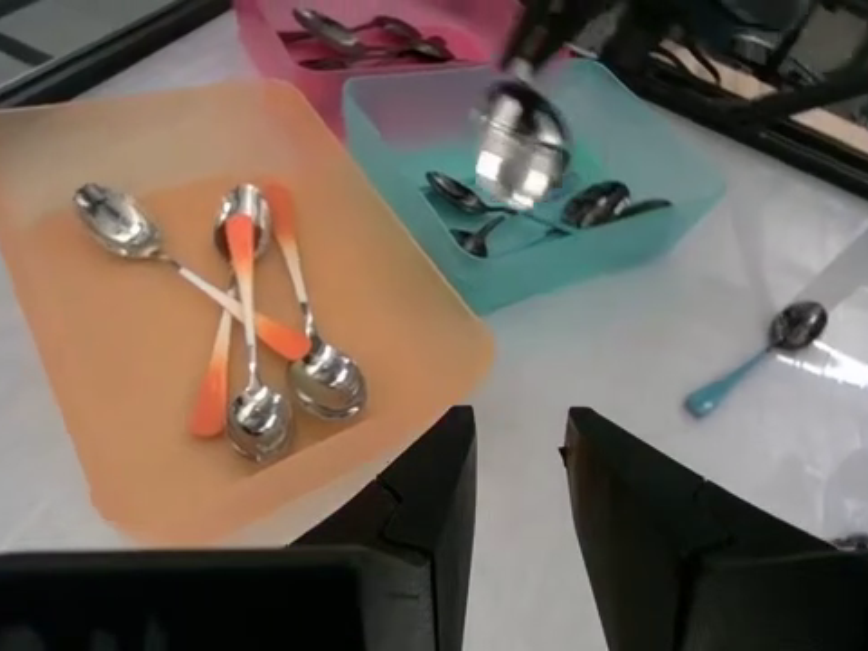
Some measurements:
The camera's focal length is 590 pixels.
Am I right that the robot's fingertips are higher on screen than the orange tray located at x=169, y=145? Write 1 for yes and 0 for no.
0
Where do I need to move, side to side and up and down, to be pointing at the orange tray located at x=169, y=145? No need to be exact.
Left 8 inches; up 2 inches
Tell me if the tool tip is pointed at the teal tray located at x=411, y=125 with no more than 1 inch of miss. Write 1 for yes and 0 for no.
0
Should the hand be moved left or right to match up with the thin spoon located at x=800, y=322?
Right
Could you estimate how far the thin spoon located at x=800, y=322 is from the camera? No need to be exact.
18 inches
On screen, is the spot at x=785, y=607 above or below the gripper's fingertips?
Below
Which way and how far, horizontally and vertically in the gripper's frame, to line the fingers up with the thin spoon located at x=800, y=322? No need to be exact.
Right 10 inches; down 4 inches
